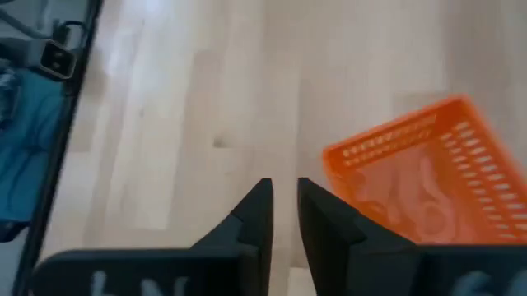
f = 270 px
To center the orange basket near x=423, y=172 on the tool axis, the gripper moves 5.1 inches right and 1.8 inches down.
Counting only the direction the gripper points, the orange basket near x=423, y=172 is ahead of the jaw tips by 4.5 inches.
